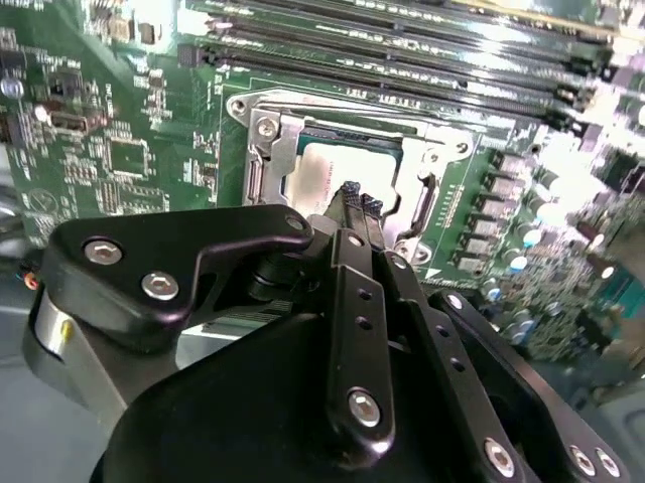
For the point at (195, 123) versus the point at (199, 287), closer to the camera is the point at (199, 287).
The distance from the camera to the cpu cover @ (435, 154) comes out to 17 centimeters.
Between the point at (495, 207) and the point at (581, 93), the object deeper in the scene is the point at (495, 207).
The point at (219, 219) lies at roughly 10 centimeters from the camera.
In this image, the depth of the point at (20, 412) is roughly 16 centimeters.
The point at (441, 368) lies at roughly 8 centimeters from the camera.
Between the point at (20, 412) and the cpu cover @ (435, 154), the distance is 20 centimeters.
